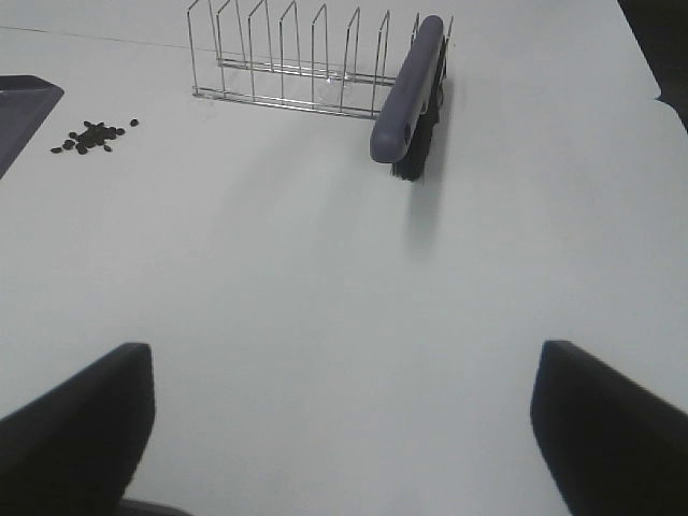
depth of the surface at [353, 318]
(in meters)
approximately 0.437 m
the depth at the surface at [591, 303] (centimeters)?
approximately 45.6 cm
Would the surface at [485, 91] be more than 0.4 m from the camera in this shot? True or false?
true
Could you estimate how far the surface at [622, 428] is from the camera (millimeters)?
approximately 89 mm
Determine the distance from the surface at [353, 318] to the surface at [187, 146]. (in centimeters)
approximately 29.0 cm
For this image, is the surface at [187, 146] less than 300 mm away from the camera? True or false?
false
